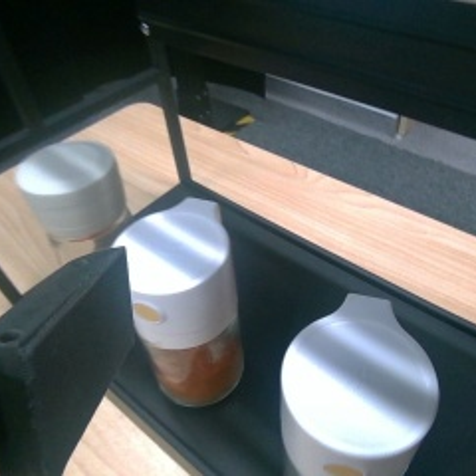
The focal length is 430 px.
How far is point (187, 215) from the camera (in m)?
0.238
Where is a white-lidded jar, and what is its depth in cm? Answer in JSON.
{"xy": [357, 373], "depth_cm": 17.3}
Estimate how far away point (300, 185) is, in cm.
48.7
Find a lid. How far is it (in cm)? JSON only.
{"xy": [70, 183], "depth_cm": 24.6}
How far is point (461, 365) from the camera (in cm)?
31.7
